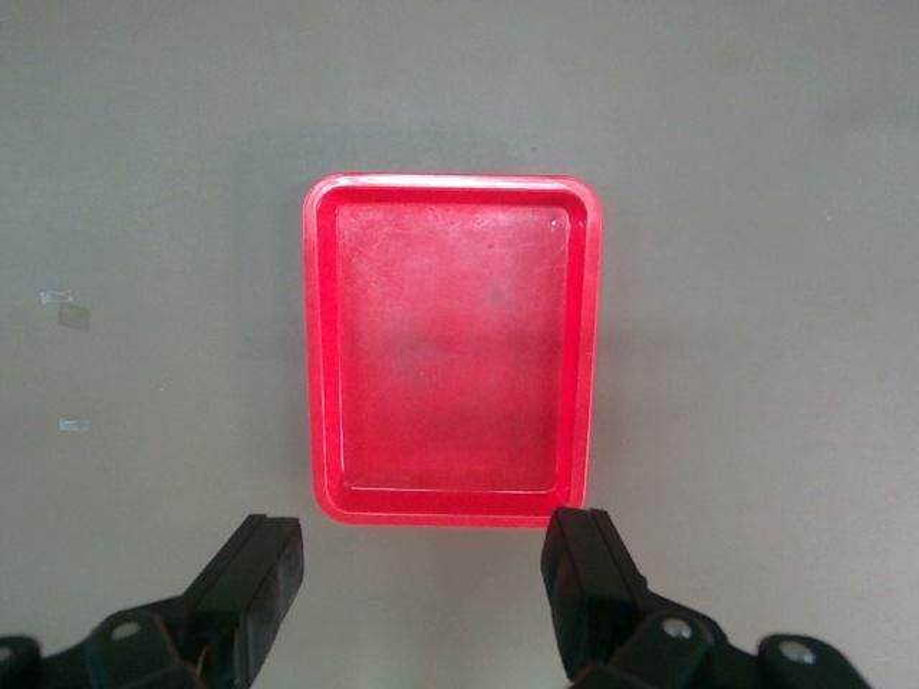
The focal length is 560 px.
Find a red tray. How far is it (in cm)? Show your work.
Pixel: (451, 283)
Edge pixels: (447, 524), (453, 175)
Size in the image = sqrt((453 - 447)^2 + (524 - 175)^2) = 349 px
Physical size ≈ 33.0 cm
Distance = focal length * physical size / size in the image = 560 * 33.0 / 349 = 53.0 cm
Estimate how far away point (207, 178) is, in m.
0.514
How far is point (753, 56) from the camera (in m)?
0.485
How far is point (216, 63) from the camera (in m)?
0.495
